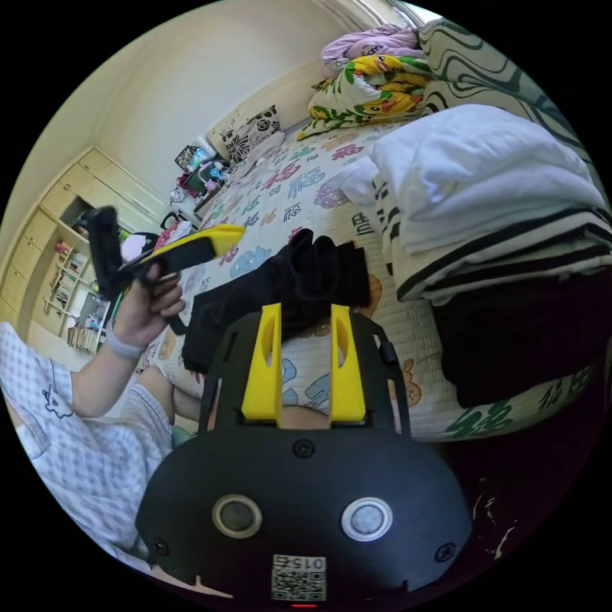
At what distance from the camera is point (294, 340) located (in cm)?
26.6

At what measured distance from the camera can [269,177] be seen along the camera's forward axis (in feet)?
2.330

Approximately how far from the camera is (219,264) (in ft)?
1.780

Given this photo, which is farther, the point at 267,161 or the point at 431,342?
the point at 267,161

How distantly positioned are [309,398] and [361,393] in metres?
0.176

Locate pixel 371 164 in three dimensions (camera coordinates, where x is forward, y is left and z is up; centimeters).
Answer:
(19.4, -8.9, 20.7)

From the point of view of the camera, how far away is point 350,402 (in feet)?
0.206

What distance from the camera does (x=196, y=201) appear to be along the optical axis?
1.747 meters

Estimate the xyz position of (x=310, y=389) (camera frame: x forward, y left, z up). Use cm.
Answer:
(22.2, -0.3, -10.3)

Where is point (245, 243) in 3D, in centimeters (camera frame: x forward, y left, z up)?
(49.8, 18.8, 20.1)

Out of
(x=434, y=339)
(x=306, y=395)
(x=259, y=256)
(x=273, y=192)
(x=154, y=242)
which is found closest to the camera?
(x=434, y=339)

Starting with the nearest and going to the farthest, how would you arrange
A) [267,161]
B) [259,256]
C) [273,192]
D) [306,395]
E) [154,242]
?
[306,395], [259,256], [273,192], [267,161], [154,242]

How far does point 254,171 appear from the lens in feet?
3.388

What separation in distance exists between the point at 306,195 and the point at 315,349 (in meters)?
0.416

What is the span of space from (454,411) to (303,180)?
0.670 metres

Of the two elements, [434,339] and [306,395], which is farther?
[306,395]

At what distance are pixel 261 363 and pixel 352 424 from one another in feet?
0.152

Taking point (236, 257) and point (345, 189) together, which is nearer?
point (345, 189)

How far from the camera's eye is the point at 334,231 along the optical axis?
0.323 meters

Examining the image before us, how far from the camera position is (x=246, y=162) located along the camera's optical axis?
1216 mm

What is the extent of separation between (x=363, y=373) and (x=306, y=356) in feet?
0.582

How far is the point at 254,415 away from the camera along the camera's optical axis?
0.059 m

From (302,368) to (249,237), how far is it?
431 mm
